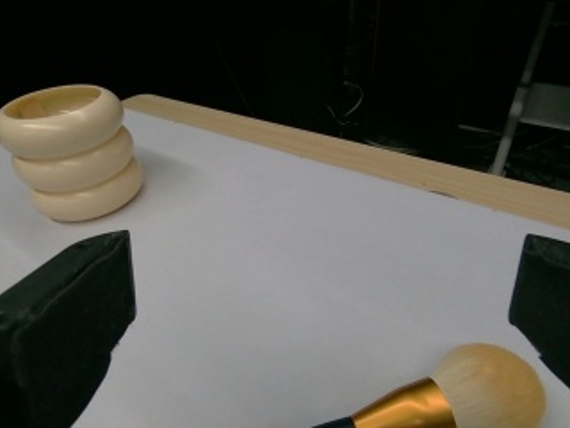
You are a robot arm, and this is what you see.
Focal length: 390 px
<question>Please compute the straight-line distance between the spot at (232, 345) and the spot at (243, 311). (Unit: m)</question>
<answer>0.027</answer>
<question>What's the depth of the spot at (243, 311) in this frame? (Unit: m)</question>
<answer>0.262</answer>
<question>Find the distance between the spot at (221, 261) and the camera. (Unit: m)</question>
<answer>0.303</answer>
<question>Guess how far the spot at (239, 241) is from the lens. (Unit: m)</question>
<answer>0.320</answer>
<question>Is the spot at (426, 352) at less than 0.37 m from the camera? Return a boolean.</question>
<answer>true</answer>
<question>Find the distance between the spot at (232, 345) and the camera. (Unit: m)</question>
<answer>0.241</answer>
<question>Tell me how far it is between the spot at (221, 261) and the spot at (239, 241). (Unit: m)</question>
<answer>0.025</answer>
